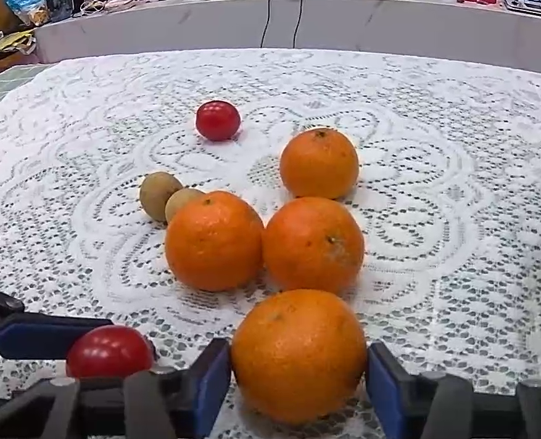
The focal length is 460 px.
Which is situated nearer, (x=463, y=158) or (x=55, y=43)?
(x=463, y=158)

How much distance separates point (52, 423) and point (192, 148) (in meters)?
0.277

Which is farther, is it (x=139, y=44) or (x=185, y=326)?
(x=139, y=44)

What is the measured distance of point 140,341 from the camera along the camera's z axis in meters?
0.167

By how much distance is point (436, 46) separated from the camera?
4.523ft

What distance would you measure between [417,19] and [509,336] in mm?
1420

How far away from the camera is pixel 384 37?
1.425m

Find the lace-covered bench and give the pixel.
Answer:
(460, 137)

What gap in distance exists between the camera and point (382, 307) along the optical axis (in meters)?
0.195

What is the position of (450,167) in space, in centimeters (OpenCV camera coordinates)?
(11.6, -3.5, 28.3)

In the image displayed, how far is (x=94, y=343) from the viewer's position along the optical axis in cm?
15.8

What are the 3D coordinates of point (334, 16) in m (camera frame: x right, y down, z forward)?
(0.206, -0.682, 1.438)

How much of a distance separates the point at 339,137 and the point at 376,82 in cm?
19.0

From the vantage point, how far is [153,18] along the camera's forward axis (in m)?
1.649

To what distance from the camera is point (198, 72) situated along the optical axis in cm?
49.0

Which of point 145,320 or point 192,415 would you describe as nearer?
point 192,415

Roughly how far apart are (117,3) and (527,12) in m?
1.597

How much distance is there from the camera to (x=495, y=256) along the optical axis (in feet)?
0.691
